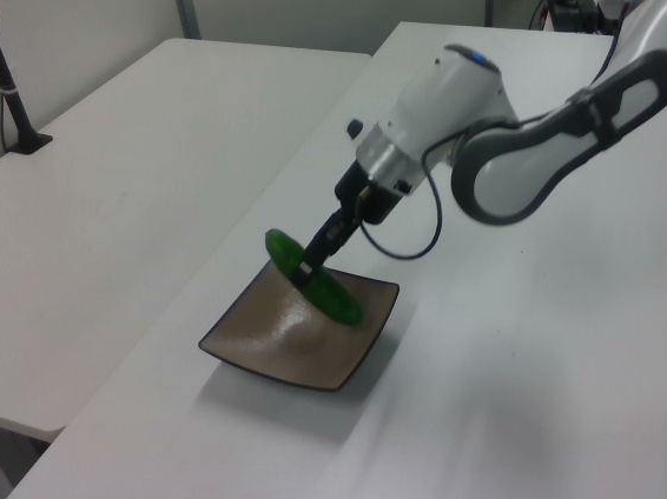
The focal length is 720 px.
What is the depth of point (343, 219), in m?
0.863
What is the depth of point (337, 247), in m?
0.887
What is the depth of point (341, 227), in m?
0.865
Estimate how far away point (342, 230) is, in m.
0.862
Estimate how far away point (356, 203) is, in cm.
85.3
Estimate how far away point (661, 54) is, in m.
0.721
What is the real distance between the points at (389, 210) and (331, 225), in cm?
7.2
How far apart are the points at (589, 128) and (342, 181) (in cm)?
29.4
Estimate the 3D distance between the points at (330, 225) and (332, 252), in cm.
4.1
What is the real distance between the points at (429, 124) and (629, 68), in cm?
21.4
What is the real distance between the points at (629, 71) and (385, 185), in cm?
28.8
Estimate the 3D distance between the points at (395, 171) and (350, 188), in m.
0.062
